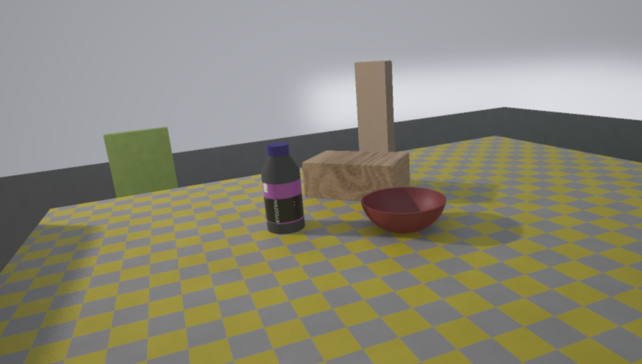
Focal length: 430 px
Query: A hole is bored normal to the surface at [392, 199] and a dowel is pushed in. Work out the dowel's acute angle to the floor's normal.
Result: around 62 degrees
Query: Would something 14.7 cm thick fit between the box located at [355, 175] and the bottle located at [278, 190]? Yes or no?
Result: no
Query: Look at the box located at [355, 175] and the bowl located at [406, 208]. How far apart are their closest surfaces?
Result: around 3.8 cm
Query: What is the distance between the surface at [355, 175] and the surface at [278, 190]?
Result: around 16.2 cm
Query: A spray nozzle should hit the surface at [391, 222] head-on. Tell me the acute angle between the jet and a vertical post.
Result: around 64 degrees
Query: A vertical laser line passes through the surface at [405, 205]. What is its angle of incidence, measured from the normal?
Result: around 50 degrees
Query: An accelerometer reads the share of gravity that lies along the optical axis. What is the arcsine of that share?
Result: around 16 degrees
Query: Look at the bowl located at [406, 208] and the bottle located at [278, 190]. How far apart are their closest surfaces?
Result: around 8.2 cm
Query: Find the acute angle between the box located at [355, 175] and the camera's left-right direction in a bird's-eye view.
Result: around 27 degrees
